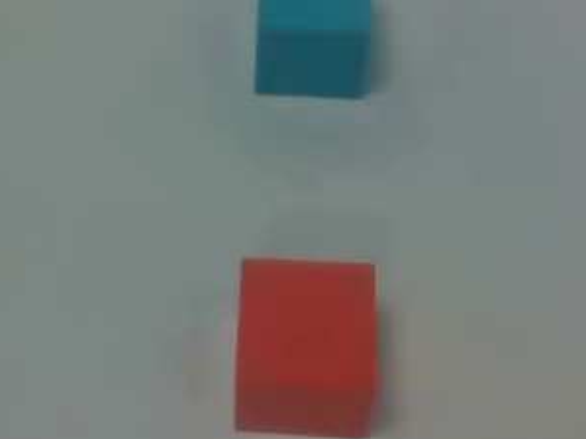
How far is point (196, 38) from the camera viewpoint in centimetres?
45.2

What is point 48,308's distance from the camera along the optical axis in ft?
1.264

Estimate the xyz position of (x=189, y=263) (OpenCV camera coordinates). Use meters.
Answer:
(-0.035, 0.015, 0.398)

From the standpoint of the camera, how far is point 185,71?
443 mm

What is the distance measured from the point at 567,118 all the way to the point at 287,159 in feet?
0.339

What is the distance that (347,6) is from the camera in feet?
1.369

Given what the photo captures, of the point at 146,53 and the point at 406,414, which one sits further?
the point at 146,53

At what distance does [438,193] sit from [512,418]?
0.084m

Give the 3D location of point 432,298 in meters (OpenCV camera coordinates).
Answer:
(0.045, 0.026, 0.398)

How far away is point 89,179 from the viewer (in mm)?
414

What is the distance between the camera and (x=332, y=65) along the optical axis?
16.80 inches

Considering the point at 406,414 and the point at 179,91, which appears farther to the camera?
the point at 179,91

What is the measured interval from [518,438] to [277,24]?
0.156 m

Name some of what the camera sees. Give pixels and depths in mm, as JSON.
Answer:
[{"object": "red cube", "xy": [306, 343], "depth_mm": 349}, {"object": "cyan cube", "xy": [314, 16], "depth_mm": 414}]

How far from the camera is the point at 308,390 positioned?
346 mm

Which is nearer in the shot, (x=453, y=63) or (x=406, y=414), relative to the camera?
(x=406, y=414)

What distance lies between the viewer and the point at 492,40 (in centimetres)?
46.2

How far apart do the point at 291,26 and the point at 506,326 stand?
123 millimetres
